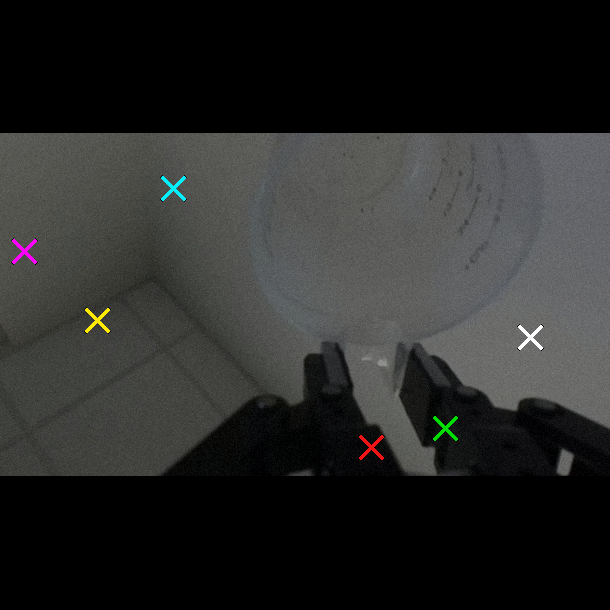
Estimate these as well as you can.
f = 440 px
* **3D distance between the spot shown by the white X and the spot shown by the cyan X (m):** 0.86
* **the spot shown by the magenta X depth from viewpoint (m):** 1.06
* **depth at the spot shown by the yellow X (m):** 1.40
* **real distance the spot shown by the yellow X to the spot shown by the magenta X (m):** 0.39
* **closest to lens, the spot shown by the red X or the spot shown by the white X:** spot shown by the red X
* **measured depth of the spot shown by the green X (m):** 0.13
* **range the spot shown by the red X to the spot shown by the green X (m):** 0.04
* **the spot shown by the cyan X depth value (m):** 1.09
